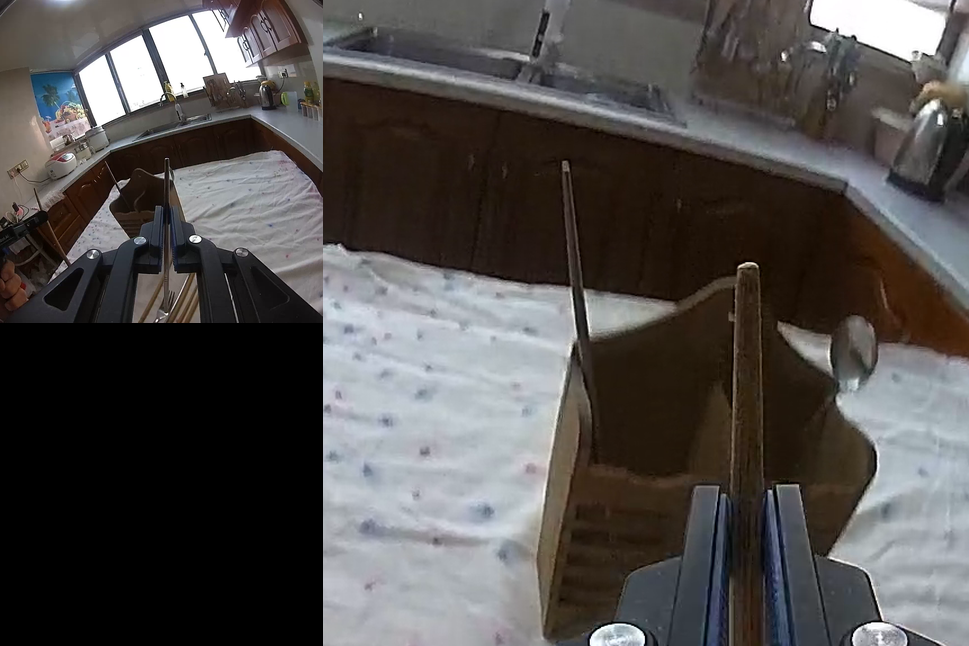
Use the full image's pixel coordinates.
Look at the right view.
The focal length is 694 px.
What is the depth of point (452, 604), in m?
0.320
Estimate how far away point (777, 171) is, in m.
1.397
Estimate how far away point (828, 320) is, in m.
1.414
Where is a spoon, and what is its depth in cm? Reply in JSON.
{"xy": [852, 352], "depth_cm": 37.0}
